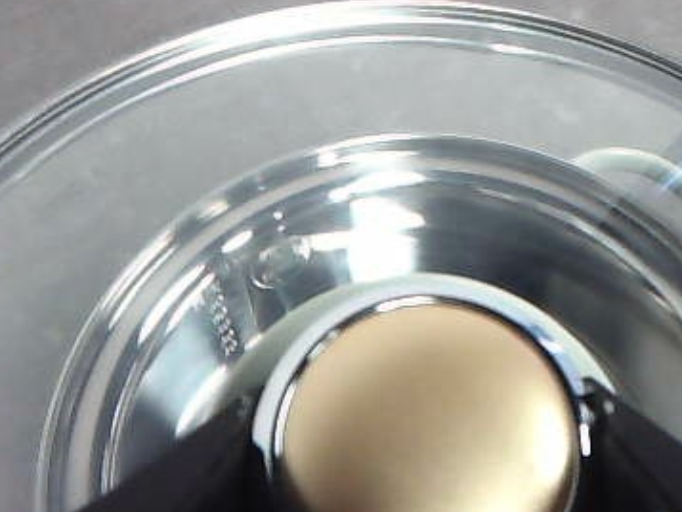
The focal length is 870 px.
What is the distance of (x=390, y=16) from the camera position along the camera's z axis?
0.181m

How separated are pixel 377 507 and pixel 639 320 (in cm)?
8.9

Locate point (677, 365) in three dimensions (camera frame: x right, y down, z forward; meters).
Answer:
(0.067, 0.022, 0.168)

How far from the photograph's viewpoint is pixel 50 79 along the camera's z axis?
0.560 m

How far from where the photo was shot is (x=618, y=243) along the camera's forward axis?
0.175 m

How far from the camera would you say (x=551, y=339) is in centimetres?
11.2

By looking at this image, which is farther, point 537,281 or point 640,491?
point 537,281

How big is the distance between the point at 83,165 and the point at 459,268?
0.080m

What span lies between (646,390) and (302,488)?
8.8cm

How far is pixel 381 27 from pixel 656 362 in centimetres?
8.9

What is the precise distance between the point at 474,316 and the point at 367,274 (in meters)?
0.068

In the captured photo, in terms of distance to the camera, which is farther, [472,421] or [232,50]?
[232,50]

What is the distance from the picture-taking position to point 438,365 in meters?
0.109

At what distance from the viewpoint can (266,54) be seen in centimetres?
18.1

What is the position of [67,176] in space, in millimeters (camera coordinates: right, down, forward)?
(-56, -16, 185)

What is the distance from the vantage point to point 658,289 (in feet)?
0.565

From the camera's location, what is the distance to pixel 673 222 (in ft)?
0.573

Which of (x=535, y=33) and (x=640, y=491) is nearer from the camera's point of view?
(x=640, y=491)

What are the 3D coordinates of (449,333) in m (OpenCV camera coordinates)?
(0.014, 0.010, 0.111)

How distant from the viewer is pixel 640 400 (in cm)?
16.6

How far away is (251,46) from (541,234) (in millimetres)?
71
